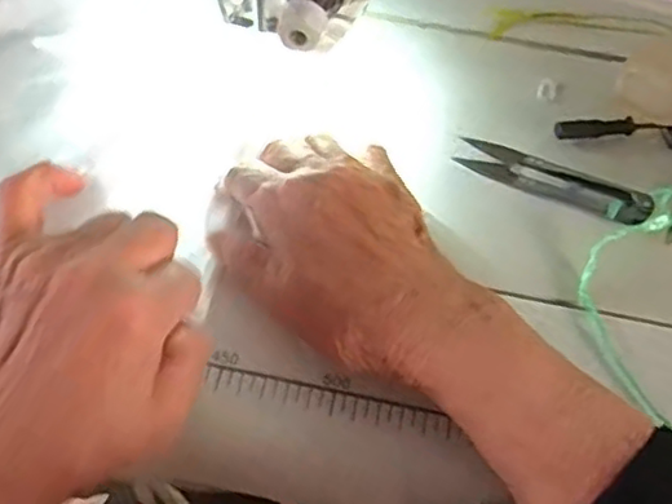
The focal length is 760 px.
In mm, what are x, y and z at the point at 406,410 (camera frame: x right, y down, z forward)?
(30, 68, 327)

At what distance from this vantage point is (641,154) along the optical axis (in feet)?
1.351

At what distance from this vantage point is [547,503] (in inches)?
10.50

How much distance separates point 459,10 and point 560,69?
0.247ft

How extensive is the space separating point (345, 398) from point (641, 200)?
184 mm

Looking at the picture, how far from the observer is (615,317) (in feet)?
1.169

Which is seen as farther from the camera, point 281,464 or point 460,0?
point 460,0

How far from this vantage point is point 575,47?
45.2 centimetres

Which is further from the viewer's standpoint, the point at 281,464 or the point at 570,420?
the point at 281,464

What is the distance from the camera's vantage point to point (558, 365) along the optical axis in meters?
0.285

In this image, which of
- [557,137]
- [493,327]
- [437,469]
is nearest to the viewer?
[493,327]

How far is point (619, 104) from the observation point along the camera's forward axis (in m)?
0.414

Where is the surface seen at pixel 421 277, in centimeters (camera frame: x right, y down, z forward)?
(3.3, 1.0, 29.7)

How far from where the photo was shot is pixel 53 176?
0.306 m

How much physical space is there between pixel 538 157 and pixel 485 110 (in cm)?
4.2

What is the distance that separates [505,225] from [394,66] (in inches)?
4.61

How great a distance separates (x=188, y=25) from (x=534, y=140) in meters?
0.195

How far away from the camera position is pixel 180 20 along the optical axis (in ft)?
1.329

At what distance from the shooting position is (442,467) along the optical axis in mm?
319

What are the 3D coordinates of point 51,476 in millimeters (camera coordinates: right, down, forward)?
(-98, 77, 261)

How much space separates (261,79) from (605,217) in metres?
0.192

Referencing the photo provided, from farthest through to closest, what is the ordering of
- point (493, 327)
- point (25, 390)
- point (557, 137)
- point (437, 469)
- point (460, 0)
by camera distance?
point (460, 0) → point (557, 137) → point (437, 469) → point (493, 327) → point (25, 390)

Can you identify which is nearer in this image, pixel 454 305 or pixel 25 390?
pixel 25 390
